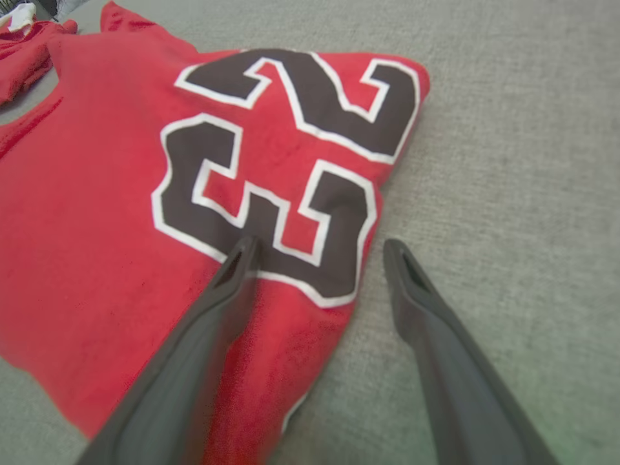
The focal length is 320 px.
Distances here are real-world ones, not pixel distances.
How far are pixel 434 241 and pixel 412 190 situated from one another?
0.020m

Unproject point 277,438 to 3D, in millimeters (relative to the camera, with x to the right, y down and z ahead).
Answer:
(-9, 58, 88)

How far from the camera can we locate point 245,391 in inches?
3.50

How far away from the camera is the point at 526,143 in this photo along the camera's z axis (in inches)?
3.91

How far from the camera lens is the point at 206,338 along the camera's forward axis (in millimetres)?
71

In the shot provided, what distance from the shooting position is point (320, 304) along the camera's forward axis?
9.3 centimetres

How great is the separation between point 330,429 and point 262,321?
35mm

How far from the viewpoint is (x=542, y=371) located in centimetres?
7.4

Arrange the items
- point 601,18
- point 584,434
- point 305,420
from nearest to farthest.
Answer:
1. point 584,434
2. point 305,420
3. point 601,18

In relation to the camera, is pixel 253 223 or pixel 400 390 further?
pixel 253 223

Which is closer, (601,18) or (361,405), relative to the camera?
(361,405)

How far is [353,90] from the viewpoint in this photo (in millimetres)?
104

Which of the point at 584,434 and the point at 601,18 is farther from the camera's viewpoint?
the point at 601,18

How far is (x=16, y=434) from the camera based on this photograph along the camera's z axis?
4.66 inches

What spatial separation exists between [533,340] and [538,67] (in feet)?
0.334

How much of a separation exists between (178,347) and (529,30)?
172 millimetres

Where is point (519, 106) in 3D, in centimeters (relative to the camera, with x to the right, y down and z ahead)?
(7.5, -4.5, 10.7)

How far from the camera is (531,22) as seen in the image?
126mm

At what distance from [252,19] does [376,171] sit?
170mm

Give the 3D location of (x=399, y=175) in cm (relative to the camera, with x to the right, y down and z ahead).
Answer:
(3.1, -2.0, 10.9)

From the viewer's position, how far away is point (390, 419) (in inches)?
3.18

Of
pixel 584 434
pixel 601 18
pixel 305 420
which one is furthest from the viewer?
pixel 601 18

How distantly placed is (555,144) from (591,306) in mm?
52
